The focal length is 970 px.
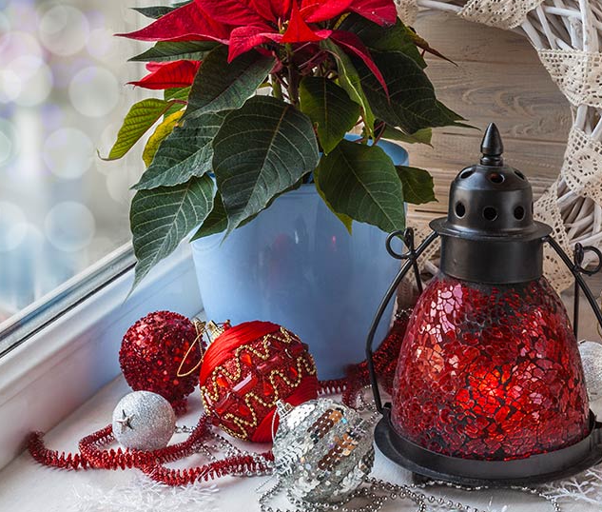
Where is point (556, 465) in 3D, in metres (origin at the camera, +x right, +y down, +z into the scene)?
(0.20, 0.16, 0.74)

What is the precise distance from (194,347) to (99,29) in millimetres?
358

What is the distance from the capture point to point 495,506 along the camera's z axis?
2.43ft

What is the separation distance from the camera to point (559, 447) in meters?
0.74

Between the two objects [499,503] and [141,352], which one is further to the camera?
[141,352]

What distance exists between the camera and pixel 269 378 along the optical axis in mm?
807

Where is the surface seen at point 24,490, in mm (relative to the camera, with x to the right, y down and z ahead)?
(-220, 186, 790)

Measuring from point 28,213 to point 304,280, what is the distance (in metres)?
0.27

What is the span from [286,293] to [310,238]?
0.06 meters

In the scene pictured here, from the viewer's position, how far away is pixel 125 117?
1.00 metres

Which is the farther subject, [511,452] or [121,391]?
[121,391]

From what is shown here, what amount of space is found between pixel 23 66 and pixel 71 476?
0.37m

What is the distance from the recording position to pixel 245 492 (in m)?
0.78

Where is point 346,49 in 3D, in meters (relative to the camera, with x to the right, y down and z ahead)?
(0.04, -0.18, 0.85)

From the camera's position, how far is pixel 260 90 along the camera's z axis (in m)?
1.35

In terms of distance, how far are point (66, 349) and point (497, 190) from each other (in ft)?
1.42

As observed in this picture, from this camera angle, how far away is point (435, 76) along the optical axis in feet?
3.91

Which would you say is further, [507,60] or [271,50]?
[507,60]

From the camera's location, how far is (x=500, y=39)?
1.15 meters

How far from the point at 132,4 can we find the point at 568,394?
0.65m

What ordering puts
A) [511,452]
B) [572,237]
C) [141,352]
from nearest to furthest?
[511,452], [141,352], [572,237]

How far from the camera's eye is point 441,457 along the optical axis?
744mm

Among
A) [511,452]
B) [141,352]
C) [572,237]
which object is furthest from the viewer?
[572,237]
